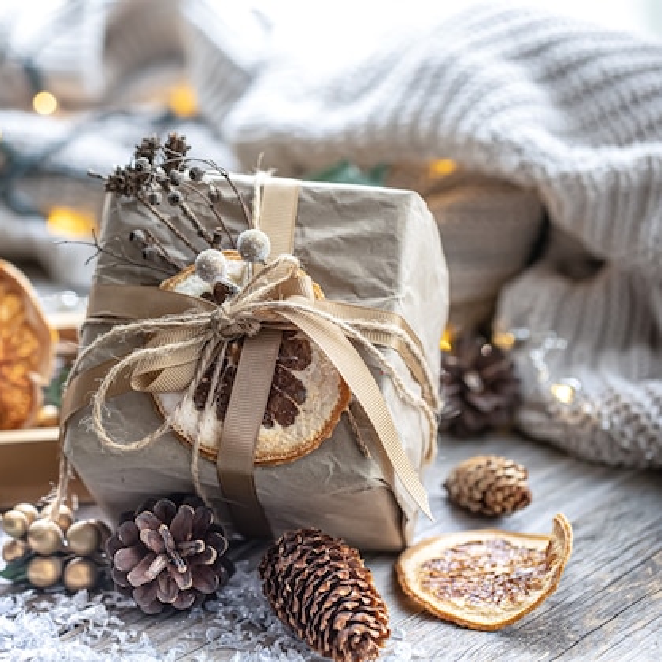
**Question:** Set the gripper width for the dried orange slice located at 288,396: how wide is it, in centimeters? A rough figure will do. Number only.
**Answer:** 8

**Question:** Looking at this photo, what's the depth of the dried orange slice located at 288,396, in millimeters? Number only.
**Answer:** 715

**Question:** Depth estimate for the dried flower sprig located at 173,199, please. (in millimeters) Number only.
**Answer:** 714

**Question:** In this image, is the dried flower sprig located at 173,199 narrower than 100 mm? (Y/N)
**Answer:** Y

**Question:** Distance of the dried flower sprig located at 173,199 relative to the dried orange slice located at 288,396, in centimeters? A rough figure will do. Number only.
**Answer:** 9

